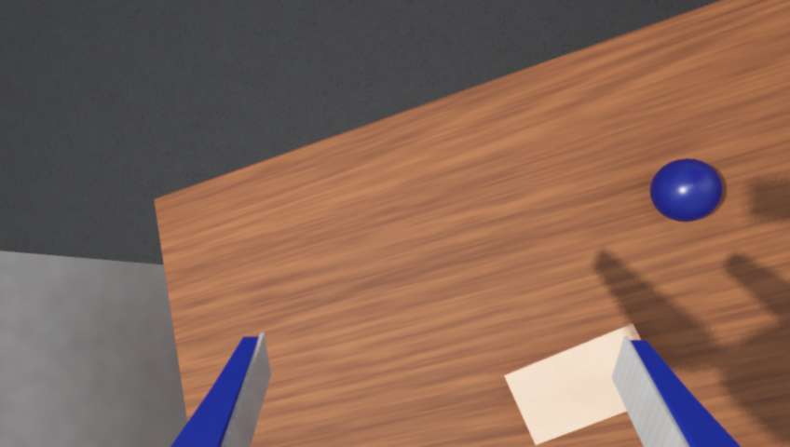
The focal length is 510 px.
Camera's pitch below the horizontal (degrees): 73
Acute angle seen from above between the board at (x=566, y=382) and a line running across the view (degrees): 23
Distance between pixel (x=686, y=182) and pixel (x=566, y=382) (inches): 5.7
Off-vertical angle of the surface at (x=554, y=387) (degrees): 90
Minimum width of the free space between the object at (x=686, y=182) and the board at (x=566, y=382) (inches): 2.8
